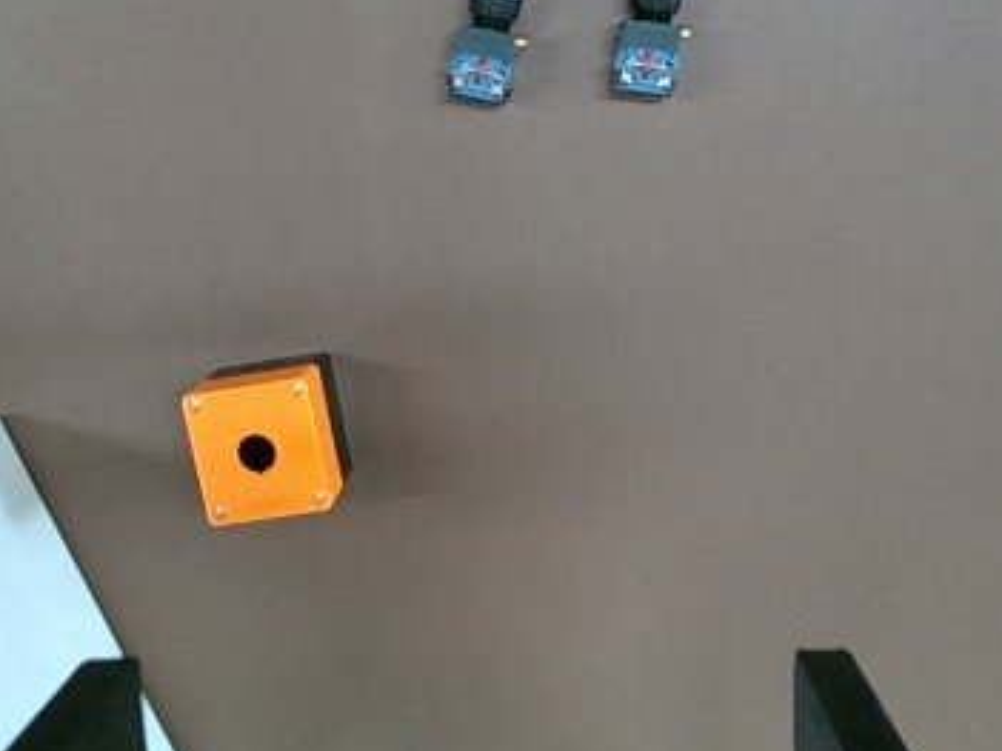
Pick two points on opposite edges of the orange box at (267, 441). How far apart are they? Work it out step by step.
True span ≈ 8.5 cm
Edge pixels: (252, 366), (282, 514)
Apparent span = √((282 - 252)² + (514 - 366)²) = 151 px
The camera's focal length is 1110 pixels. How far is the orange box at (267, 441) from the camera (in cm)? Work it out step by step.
Distance = focal length · true span / apparent span = 1110 · 8.5 / 151 = 62.5 cm
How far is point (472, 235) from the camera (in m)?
0.655
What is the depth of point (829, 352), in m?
0.661
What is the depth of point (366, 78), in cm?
64.1
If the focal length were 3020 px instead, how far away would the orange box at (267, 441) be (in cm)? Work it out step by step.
Distance = focal length · true span / apparent span = 3020 · 8.5 / 151 = 170.0 cm
